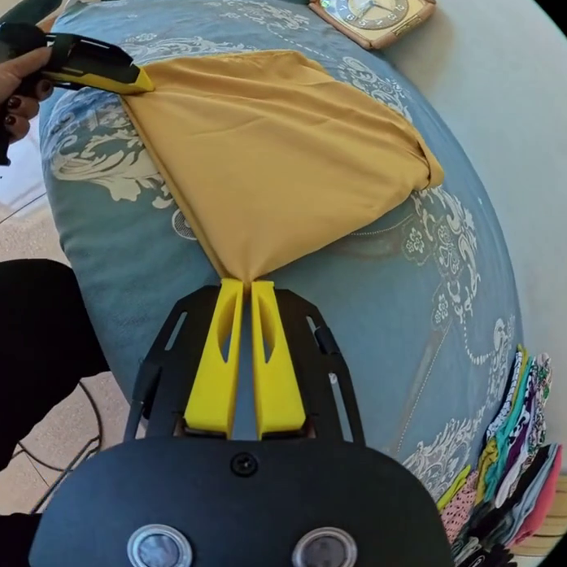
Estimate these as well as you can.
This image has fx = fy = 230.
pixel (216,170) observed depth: 0.214 m
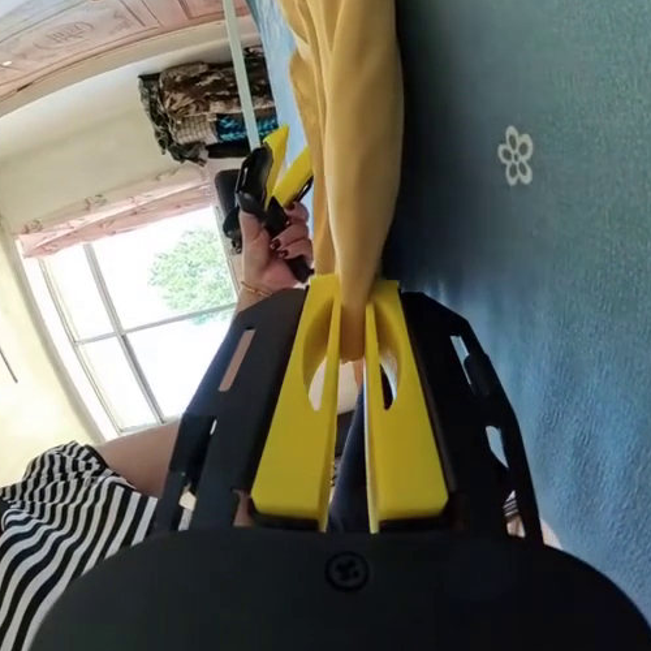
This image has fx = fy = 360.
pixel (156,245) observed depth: 3.585 m
